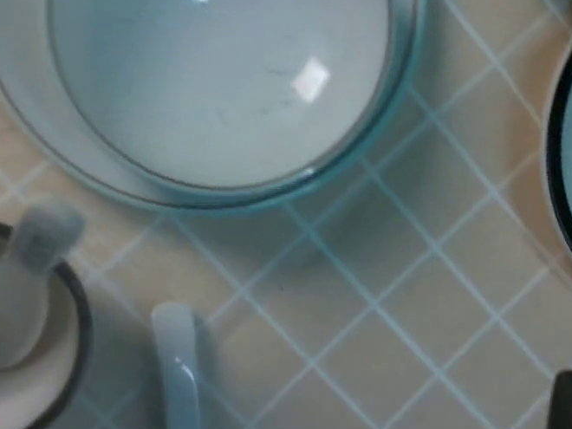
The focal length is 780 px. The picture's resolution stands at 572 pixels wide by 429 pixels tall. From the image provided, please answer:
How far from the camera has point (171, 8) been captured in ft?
1.06

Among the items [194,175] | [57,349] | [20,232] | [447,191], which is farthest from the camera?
[447,191]

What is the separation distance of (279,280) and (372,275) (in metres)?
0.04

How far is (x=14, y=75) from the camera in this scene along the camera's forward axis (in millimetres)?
304

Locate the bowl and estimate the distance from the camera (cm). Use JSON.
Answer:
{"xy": [219, 36], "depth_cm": 32.9}

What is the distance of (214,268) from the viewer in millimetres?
340

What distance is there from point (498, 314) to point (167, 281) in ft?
0.51

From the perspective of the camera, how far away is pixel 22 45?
30.7 centimetres

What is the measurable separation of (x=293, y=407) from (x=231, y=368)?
34 mm

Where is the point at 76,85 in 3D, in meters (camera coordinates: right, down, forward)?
(-0.082, -0.051, 0.314)

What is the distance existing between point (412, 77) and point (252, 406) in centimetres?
16.3

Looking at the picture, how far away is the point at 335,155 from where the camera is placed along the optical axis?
0.33 m

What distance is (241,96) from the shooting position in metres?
0.33

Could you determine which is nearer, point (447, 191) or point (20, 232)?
point (20, 232)

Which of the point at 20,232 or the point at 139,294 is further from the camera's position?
the point at 139,294

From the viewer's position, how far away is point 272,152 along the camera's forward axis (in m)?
0.33

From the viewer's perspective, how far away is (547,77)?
367mm

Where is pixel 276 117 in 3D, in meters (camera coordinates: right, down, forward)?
(-0.004, -0.041, 0.333)
